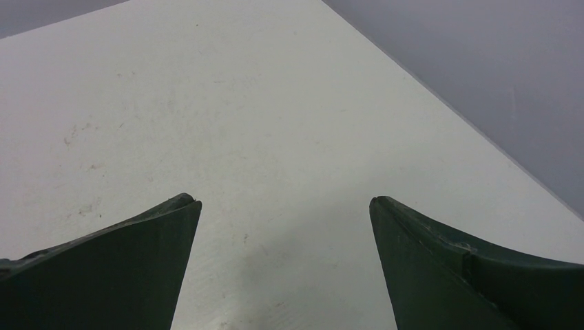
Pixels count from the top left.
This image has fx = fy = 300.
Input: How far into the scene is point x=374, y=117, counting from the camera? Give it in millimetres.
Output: Around 278mm.
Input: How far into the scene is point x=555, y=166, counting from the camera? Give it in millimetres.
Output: Maybe 253mm.
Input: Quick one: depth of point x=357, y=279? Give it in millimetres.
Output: I'd say 200mm.
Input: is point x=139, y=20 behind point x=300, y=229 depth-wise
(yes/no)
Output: Yes.
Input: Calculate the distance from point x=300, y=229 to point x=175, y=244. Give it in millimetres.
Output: Somewhere around 116mm.
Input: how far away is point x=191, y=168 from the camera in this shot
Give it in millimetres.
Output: Roughly 261mm from the viewpoint.
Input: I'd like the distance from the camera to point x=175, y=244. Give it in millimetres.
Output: The camera is 121mm from point x=175, y=244.
